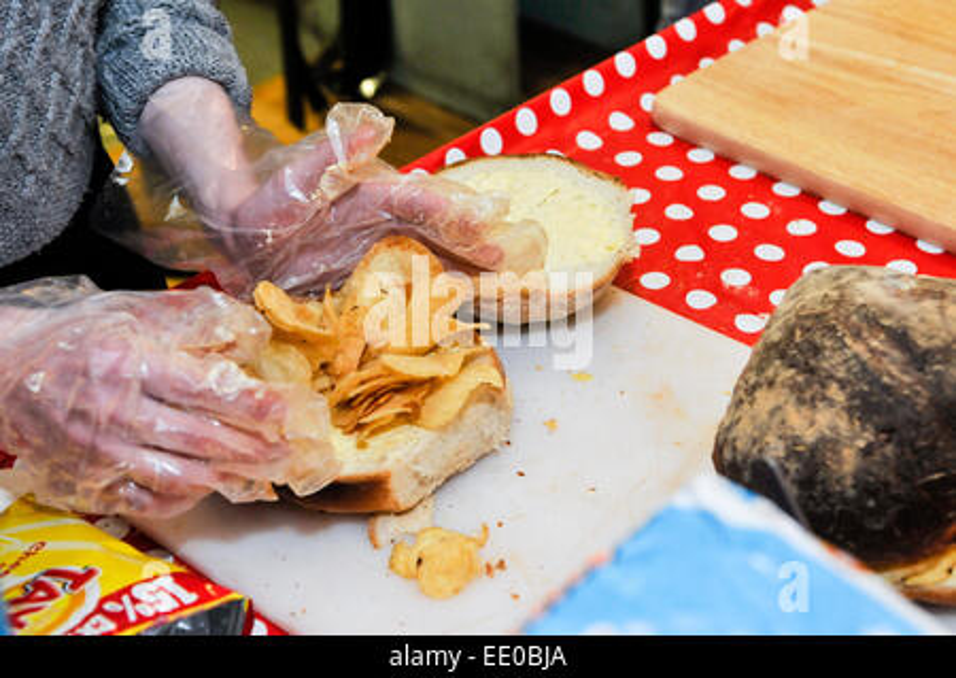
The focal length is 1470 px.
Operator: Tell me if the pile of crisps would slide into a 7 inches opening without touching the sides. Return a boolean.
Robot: true
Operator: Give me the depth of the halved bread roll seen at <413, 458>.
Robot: 26.2 inches
